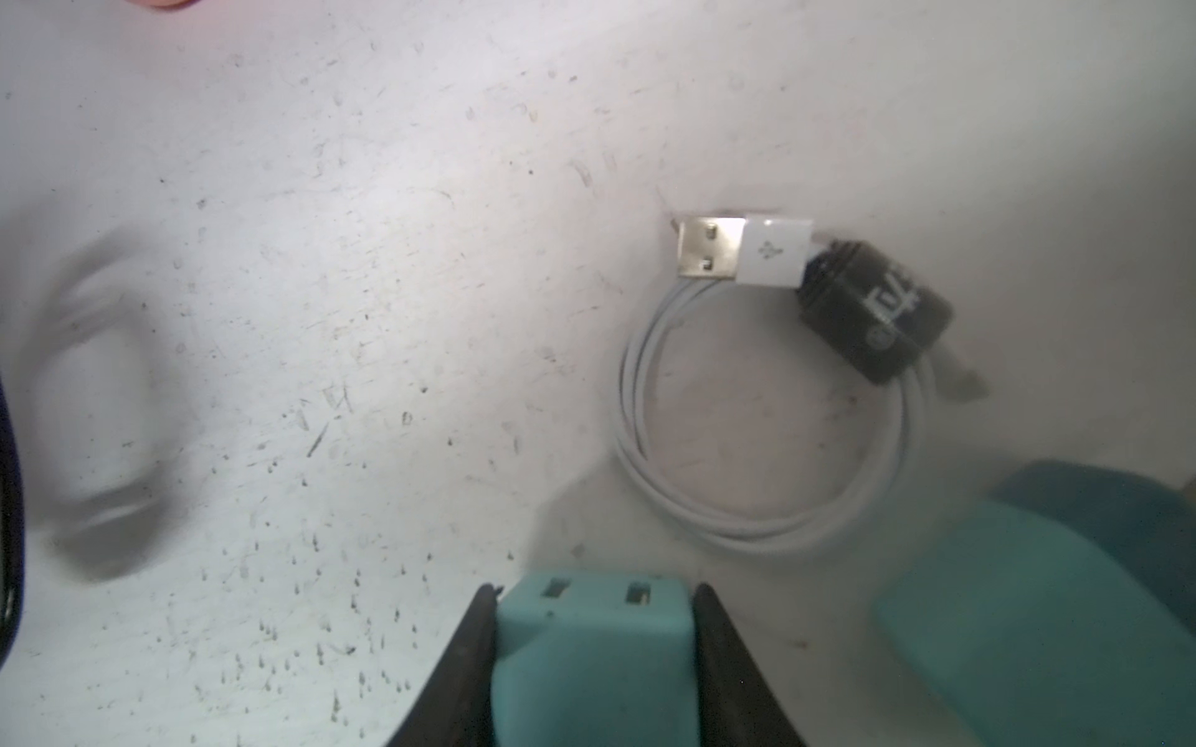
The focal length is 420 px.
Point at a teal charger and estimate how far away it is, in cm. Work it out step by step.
Position in the image: (595, 670)
Edge pixels: (496, 659), (694, 659)
Size in the image = 694 - 496 = 198 px
Actual size ≈ 3.6 cm
Distance from the camera = focal length · actual size / size in the image = 420 · 3.6 / 198 = 7.6 cm
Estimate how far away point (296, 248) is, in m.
0.14
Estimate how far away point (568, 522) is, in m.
0.11
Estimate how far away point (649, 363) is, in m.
0.11
